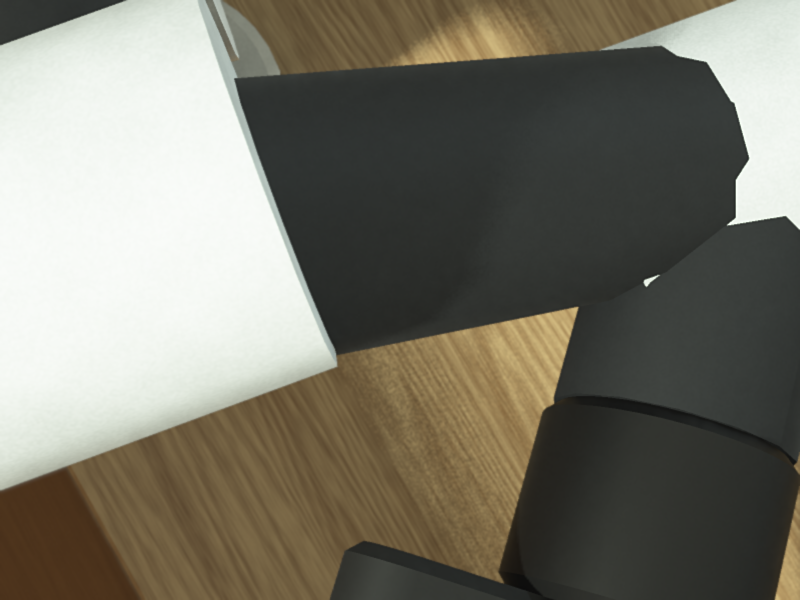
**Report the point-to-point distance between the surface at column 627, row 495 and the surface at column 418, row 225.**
In the real scene, the surface at column 627, row 495 and the surface at column 418, row 225 are separated by 7.2cm, point to point.

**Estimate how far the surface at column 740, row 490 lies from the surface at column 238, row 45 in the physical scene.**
The direct distance between the surface at column 238, row 45 and the surface at column 740, row 490 works out to 25.2cm.

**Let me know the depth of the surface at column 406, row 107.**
In this image, the depth of the surface at column 406, row 107 is roughly 21.9cm.

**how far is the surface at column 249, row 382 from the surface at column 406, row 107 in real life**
The distance of the surface at column 406, row 107 from the surface at column 249, row 382 is about 5.9cm.

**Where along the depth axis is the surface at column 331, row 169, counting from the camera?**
The range from the camera to the surface at column 331, row 169 is 20.6cm.

